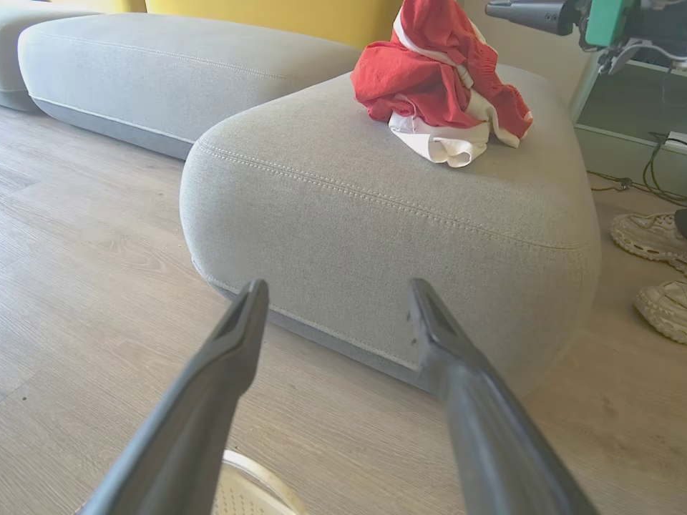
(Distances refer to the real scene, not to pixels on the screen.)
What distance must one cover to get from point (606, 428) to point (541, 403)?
10.7 centimetres

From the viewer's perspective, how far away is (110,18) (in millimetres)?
1150

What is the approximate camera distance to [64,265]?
739 millimetres

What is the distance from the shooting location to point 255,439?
0.508 m

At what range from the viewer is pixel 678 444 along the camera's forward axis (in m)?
0.554

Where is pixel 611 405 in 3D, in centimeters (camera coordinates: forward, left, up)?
(60.3, -47.2, -26.1)

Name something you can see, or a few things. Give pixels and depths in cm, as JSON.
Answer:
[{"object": "clothing", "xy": [442, 94], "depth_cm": 39.9}]

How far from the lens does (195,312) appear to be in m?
0.677

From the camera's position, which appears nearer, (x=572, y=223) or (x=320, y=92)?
(x=572, y=223)

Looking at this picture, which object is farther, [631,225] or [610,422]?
[631,225]

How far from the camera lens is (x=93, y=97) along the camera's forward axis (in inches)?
42.43

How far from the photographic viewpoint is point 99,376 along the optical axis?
0.558 meters

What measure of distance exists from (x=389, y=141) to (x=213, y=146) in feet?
0.778

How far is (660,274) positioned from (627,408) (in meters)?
0.541

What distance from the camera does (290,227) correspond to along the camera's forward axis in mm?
447

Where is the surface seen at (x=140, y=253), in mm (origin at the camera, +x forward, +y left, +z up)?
(791, 460, 9)

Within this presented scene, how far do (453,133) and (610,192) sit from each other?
1274 millimetres

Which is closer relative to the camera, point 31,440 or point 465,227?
point 465,227
